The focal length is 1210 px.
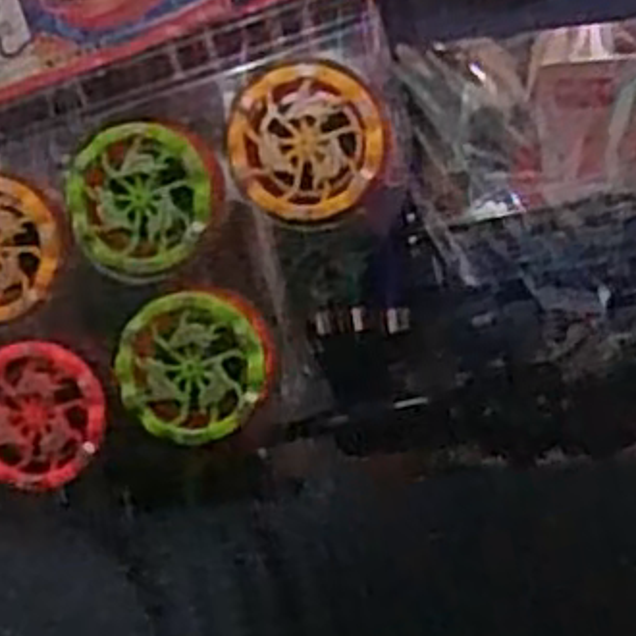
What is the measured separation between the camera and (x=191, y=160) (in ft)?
1.123

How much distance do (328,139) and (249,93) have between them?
0.084 ft

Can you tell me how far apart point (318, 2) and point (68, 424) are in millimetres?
140

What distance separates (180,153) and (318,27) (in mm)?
53

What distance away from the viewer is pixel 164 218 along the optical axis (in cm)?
34.6

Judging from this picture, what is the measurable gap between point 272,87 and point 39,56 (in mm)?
71

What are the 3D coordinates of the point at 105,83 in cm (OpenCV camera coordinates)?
(-6.1, -6.8, 35.1)

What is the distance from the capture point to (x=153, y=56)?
34.5cm

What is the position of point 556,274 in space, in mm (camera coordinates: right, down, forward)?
(72, -13, 359)

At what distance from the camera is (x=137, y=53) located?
13.63 inches

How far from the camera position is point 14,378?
1.173 ft

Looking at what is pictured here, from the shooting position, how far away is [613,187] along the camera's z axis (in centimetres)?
36.0

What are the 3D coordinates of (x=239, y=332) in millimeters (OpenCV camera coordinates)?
(-21, 4, 337)

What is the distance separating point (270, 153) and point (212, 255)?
1.39 inches

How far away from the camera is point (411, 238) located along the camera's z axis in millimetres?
357

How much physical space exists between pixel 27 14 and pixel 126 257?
0.247 ft

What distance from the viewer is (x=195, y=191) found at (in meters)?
0.343

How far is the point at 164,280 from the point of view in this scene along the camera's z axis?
1.151ft
